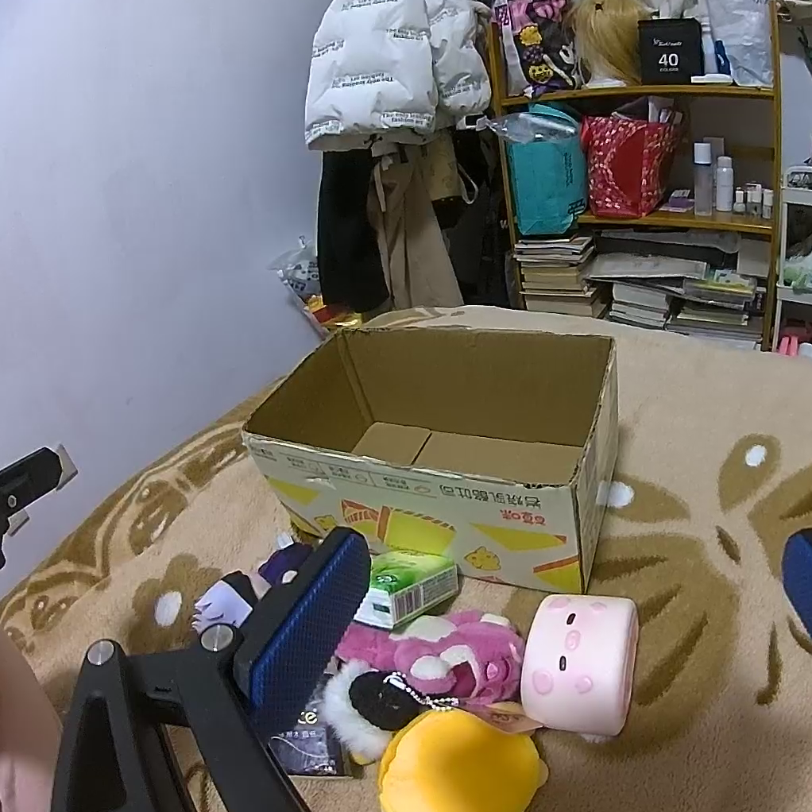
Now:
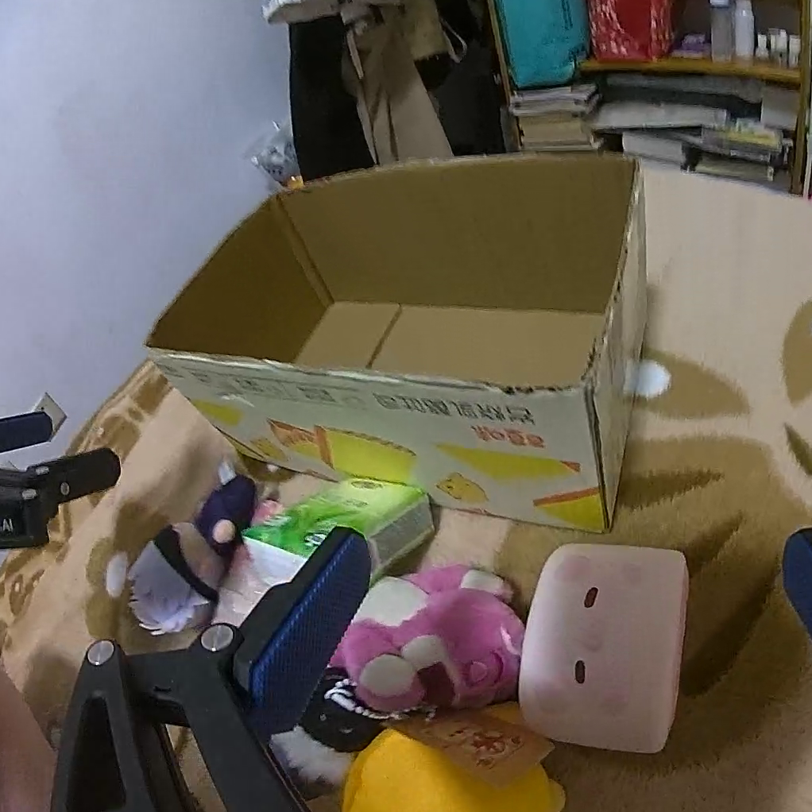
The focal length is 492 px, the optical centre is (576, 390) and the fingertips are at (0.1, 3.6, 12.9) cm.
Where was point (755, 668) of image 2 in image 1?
[687, 688]
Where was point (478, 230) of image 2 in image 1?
[496, 381]
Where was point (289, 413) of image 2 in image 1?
[365, 496]
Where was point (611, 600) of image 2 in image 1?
[585, 621]
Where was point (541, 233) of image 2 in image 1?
[541, 387]
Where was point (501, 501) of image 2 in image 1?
[510, 569]
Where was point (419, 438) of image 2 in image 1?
[461, 518]
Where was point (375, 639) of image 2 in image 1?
[420, 648]
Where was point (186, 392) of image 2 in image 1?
[271, 473]
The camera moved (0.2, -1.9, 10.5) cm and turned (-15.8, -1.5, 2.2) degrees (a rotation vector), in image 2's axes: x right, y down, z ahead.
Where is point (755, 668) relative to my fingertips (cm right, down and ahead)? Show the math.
Match in image 1: (687, 688)
Lens distortion: significant, but it mostly cancels in the depth
With the camera's turn undone = (687, 688) rotated by (15.8, 1.5, -2.2) degrees = (695, 523)
Disparity in y = 523 - 668 = -145 px
Pixels from centre = 523 - 390 = 133 px
Depth = (focal length * move down - pixels from centre * move ahead) / disparity = (492 * (-1.9) - 133 * 10.5) / (-145) = (-934.8 - 1396.5) / (-145) = -2331.3 / (-145) = 16.1 cm
Right of the camera: about 7.0 cm
Down from the camera: about 10.9 cm
Offset = (right, down, depth) - fingertips = (7.0, 10.9, 16.1) - (0.1, 3.6, 12.9) = (6.9, 7.3, 3.2) cm
Would closing now pinch that exact spot? no
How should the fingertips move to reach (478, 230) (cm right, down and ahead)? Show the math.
Match in image 1: (496, 381)
Lens distortion: too large to triangulate
Estimated depth: about 26.8 cm
Right of the camera: about -5.6 cm
Down from the camera: about -9.2 cm
Offset = (right, down, depth) - fingertips = (-5.6, -9.2, 26.8) - (0.1, 3.6, 12.9) = (-5.7, -12.8, 13.9) cm
Would closing now pinch that exact spot? no
